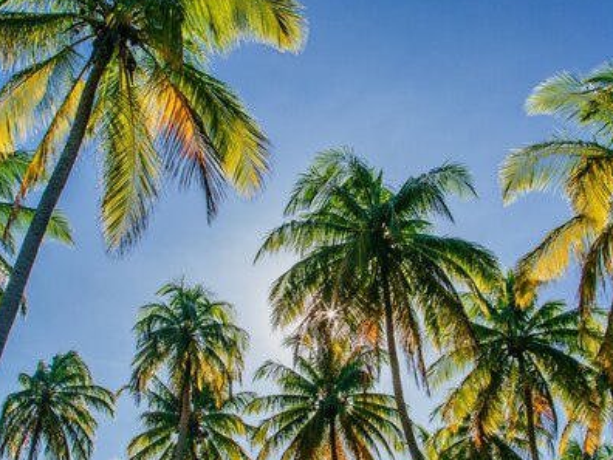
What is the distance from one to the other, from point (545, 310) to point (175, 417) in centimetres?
1492

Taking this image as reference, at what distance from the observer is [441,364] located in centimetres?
2006

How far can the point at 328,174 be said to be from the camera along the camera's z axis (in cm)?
1719

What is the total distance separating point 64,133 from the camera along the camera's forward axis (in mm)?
11201

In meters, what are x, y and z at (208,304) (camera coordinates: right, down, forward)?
(-3.77, 2.88, 24.27)

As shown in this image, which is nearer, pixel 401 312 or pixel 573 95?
pixel 573 95

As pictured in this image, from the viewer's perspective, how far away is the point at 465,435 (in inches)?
1028

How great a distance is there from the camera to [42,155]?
426 inches

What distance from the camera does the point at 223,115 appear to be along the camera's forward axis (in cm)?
1040

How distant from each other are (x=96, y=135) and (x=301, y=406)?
15.9m

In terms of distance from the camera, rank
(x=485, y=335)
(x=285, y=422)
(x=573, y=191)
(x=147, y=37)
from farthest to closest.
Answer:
1. (x=285, y=422)
2. (x=485, y=335)
3. (x=573, y=191)
4. (x=147, y=37)

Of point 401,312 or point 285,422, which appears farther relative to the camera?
point 285,422

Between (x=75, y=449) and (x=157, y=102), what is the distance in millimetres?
20907

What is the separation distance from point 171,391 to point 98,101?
1787 cm

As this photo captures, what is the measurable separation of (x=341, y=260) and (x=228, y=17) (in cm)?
734

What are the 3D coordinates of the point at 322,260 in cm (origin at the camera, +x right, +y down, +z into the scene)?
(44, 83, 1655)

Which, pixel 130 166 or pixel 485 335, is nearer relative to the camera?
pixel 130 166

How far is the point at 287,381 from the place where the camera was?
80.2ft

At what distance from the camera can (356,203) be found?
16.6m

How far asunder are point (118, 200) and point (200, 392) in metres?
15.7

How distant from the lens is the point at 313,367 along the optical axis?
2361 centimetres

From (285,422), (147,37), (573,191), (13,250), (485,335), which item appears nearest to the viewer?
(147,37)

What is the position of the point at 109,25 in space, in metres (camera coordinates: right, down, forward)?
(-2.95, -3.06, 9.71)
